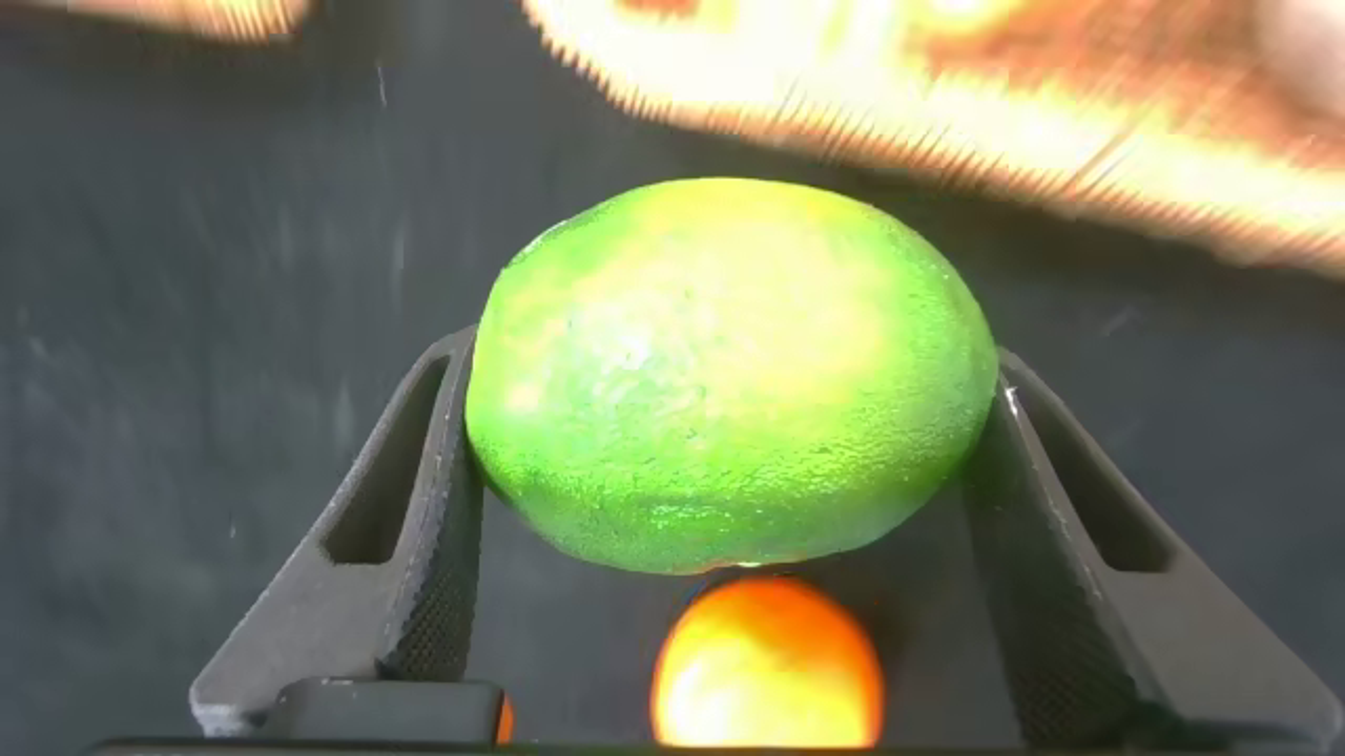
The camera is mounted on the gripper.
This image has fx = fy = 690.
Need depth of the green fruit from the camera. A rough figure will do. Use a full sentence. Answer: From the look of it, the green fruit is 83 mm from the camera.
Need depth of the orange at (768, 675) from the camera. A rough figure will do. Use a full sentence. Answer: From the look of it, the orange at (768, 675) is 215 mm from the camera.
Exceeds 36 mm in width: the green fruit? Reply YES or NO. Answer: YES.
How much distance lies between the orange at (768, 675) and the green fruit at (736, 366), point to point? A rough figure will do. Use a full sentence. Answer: The vector from the orange at (768, 675) to the green fruit at (736, 366) has a length of 164 mm.
